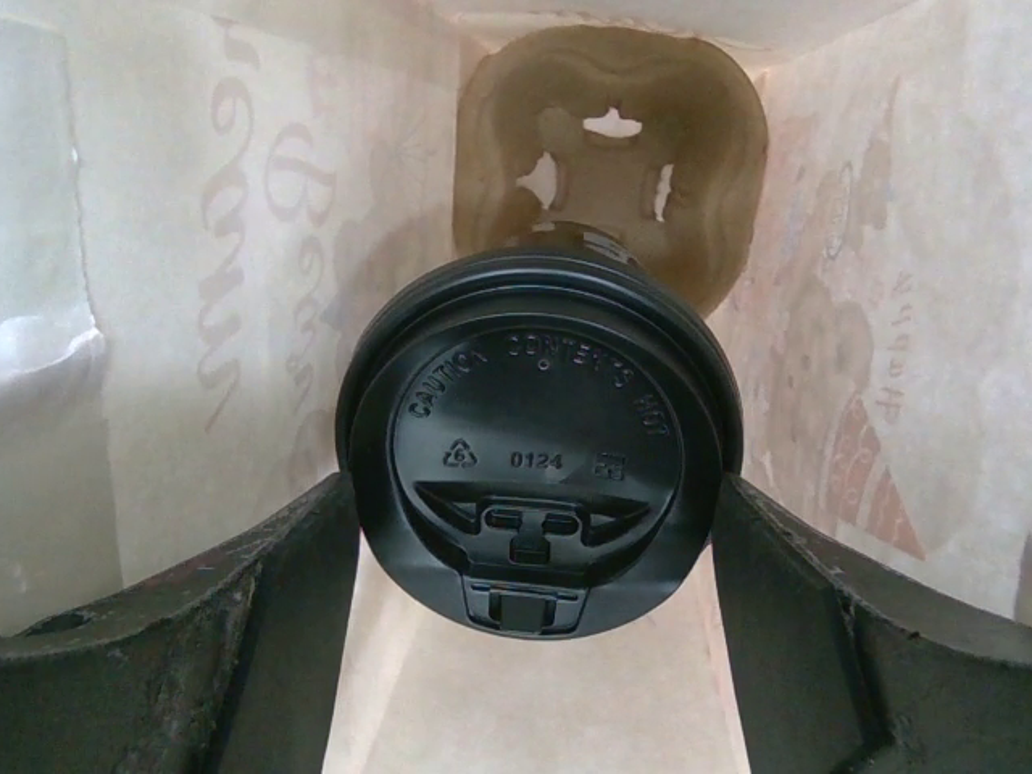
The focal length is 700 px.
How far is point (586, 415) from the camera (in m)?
0.13
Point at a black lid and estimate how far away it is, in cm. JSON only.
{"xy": [540, 418], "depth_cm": 13.4}
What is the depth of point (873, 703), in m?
0.07
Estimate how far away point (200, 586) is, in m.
0.09
